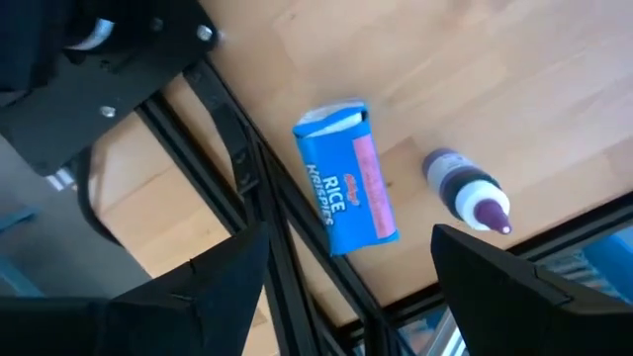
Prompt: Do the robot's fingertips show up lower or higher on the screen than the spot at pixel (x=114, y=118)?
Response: Lower.

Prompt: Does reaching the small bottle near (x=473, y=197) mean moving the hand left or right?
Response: Right.

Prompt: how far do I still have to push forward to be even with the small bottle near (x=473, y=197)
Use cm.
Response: About 7.9 cm.

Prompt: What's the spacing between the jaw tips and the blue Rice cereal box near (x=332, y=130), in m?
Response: About 0.060 m.

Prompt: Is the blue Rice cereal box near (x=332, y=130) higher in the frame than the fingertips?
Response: Yes.

